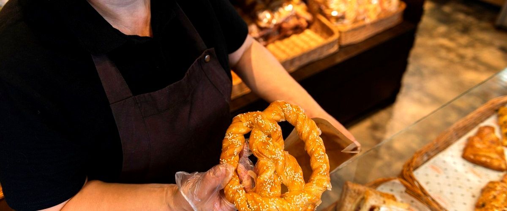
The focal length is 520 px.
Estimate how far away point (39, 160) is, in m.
0.91
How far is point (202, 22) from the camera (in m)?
1.14
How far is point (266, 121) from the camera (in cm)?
100.0
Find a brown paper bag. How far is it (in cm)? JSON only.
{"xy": [330, 144], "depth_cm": 105.9}
